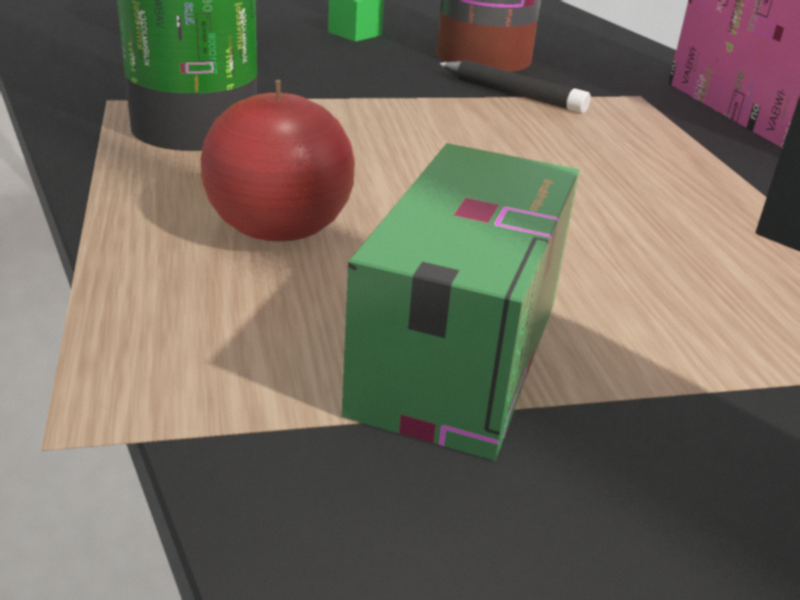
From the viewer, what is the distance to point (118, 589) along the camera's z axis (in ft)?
3.986

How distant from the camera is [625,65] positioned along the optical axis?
2.675 ft

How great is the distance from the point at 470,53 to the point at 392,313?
49.4 centimetres

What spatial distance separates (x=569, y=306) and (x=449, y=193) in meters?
0.110

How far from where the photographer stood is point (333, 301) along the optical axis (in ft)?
1.440

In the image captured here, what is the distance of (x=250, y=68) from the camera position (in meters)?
0.583

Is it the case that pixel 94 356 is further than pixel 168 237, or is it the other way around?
pixel 168 237

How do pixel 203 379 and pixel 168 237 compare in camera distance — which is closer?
pixel 203 379

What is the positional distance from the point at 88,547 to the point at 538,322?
108.2 centimetres

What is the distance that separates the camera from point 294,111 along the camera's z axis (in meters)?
0.449

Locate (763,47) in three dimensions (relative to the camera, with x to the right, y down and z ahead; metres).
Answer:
(0.277, -0.192, 0.665)

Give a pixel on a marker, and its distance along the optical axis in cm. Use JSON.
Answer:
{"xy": [520, 85], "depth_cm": 70.9}

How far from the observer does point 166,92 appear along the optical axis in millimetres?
561

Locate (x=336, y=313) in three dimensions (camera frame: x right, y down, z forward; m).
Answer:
(-0.031, 0.007, 0.430)

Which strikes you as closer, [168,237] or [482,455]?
[482,455]

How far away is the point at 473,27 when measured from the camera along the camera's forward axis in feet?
2.471

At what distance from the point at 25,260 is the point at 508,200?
178.2 centimetres

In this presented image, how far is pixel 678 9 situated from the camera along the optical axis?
2747 mm
